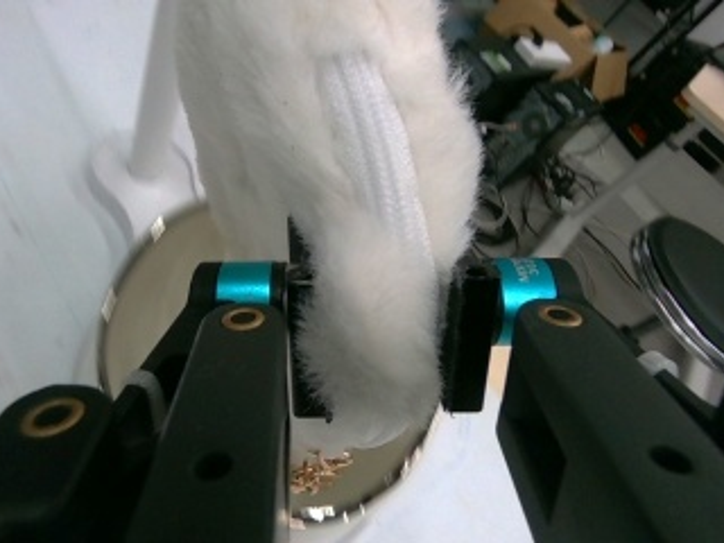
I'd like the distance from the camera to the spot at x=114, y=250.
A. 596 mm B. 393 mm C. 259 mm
C

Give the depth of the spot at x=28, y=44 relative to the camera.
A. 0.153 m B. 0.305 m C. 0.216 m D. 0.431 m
B

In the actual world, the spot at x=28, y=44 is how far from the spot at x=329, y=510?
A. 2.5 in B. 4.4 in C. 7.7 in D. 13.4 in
D

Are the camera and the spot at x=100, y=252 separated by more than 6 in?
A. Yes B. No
A

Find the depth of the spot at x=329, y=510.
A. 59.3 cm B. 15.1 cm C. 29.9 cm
B

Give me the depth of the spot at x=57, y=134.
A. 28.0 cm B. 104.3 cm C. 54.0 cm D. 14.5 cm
A

